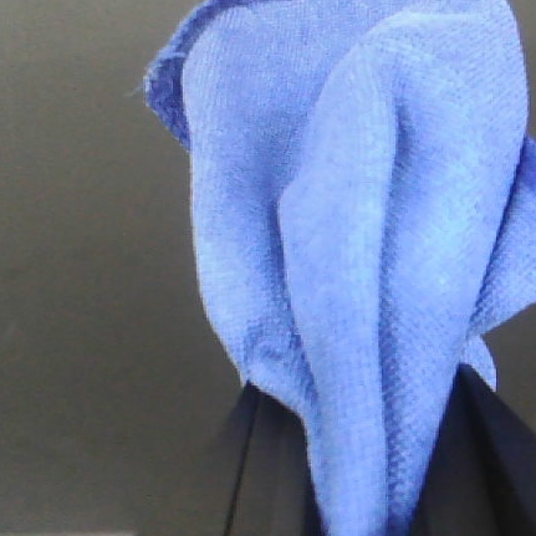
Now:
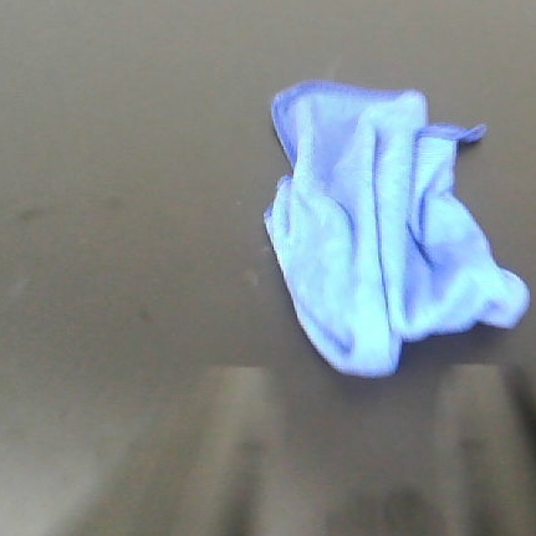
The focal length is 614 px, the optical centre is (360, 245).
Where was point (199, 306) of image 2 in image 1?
[161, 332]
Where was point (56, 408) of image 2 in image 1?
[51, 431]
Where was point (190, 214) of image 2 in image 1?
[144, 261]
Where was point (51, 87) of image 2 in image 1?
[11, 177]
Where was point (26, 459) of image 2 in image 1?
[31, 475]
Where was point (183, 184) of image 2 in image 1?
[135, 238]
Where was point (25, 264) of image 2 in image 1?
[9, 321]
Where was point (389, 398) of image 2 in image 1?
hidden
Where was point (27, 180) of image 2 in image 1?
[1, 254]
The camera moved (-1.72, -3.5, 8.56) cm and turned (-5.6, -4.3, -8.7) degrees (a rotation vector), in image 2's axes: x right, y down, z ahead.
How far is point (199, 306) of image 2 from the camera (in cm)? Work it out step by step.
Same point in image 1: (161, 332)
Lens distortion: small
Without the rotation = (161, 332) rotated by (5.6, 4.3, 8.7) degrees = (206, 244)
Shift in y = 244 - 306 = -62 px
Pixels from centre = 244 - 245 = -1 px
Depth = (focal length * move down - pixels from centre * move ahead) / shift = (614 * (-3.5) - (-1) * 8.56) / (-62) = (-2149 - (-8.56)) / (-62) = -2140.44 / (-62) = 34.5 cm
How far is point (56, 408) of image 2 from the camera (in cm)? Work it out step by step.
Same point in image 1: (51, 431)
Lens distortion: small
Without the rotation = (51, 431) rotated by (5.6, 4.3, 8.7) degrees = (94, 320)
Shift in y = 320 - 408 = -88 px
Pixels from centre = 320 - 245 = 75 px
Depth = (focal length * move down - pixels from centre * move ahead) / shift = (614 * (-3.5) - 75 * 8.56) / (-88) = (-2149 - 642) / (-88) = -2791 / (-88) = 31.7 cm
